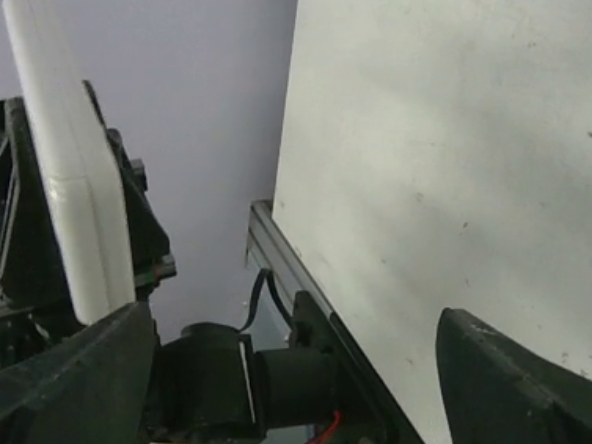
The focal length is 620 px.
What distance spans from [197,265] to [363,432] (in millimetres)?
367

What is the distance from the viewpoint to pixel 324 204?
542mm

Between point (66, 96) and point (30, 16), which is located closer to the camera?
point (66, 96)

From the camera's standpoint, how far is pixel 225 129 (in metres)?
0.690

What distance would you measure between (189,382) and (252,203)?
34.8 cm

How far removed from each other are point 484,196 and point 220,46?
0.410 meters

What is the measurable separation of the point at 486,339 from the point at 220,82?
0.589 metres

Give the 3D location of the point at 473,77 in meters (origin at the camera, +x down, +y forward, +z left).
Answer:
(-0.078, 0.334, -0.096)

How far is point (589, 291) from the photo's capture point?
10.07 inches

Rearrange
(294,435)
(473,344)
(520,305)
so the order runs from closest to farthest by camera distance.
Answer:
1. (473,344)
2. (520,305)
3. (294,435)

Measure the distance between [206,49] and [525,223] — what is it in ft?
1.465

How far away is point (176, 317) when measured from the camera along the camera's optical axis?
0.776 meters

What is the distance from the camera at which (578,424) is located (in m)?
0.076

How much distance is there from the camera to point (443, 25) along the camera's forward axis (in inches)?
14.22

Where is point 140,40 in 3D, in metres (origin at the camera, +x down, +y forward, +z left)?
(-0.182, 0.625, 0.155)

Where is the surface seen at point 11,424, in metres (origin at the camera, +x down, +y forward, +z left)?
(0.026, 0.078, 0.036)

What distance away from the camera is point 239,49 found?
659 mm

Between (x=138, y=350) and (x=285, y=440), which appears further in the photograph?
(x=285, y=440)

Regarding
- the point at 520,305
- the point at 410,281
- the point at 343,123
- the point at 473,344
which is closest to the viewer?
the point at 473,344

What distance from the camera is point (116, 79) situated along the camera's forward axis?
0.634 metres

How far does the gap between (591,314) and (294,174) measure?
391mm

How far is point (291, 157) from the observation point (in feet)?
2.051
